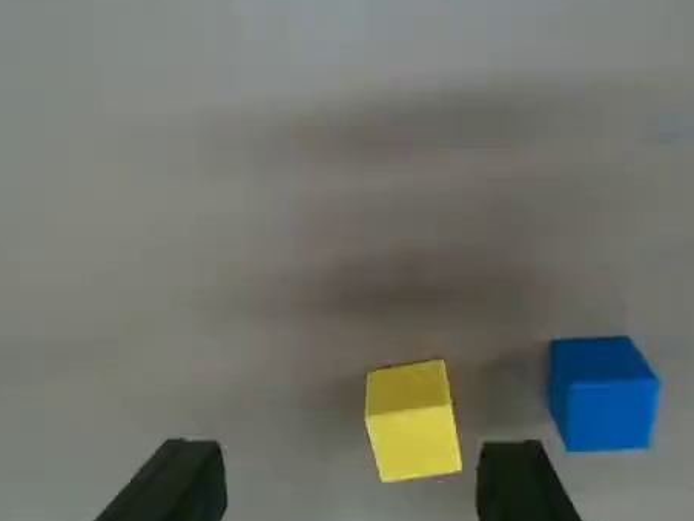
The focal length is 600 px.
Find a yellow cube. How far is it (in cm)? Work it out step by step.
Location: (413, 418)
Endpoints: (402, 365), (419, 478)
Size in pixels = sqrt((419 - 402)**2 + (478 - 365)**2) = 114 px
True size ~ 6.7 cm
Depth = focal length * true size / size in pixels = 600 * 6.7 / 114 = 35.3 cm
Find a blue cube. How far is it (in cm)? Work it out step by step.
Location: (604, 391)
Endpoints: (603, 337), (603, 451)
Size in pixels = 451 - 337 = 114 px
True size ~ 6.7 cm
Depth = focal length * true size / size in pixels = 600 * 6.7 / 114 = 35.3 cm
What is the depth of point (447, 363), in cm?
37.6
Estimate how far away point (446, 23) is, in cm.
29.7
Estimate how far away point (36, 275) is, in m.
0.350
